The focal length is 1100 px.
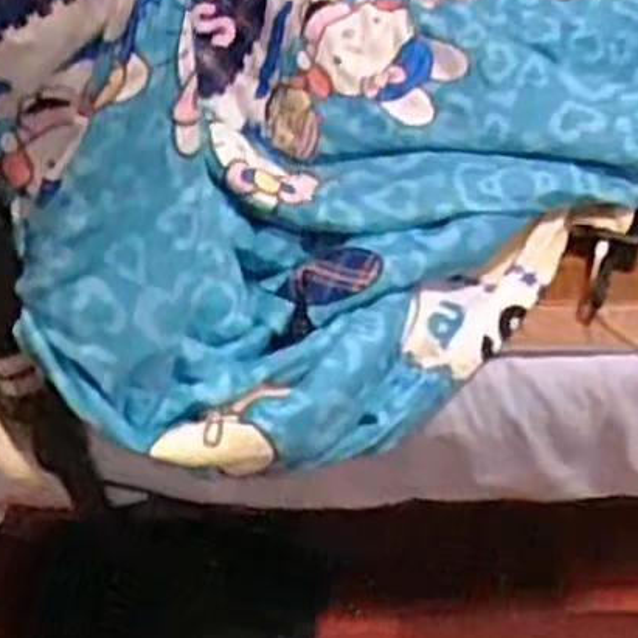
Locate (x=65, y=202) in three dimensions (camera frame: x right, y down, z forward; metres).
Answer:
(-0.216, -0.100, 0.936)

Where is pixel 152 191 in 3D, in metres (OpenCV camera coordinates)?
(-0.142, -0.109, 0.938)

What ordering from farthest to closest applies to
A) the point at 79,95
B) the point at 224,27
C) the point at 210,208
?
the point at 224,27 → the point at 210,208 → the point at 79,95

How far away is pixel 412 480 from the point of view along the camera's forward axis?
4.172ft

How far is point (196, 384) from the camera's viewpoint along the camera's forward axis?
1033 mm

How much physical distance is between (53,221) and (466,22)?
54.3cm

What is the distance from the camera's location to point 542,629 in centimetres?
149.5

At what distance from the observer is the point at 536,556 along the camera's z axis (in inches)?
64.18

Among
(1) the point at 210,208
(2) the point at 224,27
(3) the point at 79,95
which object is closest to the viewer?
(3) the point at 79,95

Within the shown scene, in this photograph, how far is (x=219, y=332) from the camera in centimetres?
109.0

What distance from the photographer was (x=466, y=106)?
1.151 meters

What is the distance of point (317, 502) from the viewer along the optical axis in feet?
4.255

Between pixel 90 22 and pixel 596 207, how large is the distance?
57.9 cm

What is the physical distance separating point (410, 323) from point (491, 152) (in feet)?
0.675

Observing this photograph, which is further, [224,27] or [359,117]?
[224,27]

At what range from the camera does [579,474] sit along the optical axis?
3.964 ft

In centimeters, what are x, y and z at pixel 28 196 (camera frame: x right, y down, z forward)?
(-25.9, -11.0, 97.9)

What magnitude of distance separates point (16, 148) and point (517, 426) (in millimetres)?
577

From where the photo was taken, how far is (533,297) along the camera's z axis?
1.134 m

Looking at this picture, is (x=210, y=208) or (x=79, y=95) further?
(x=210, y=208)

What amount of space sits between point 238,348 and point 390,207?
0.717ft

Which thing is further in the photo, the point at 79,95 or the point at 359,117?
the point at 359,117

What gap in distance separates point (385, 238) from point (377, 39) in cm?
25.4
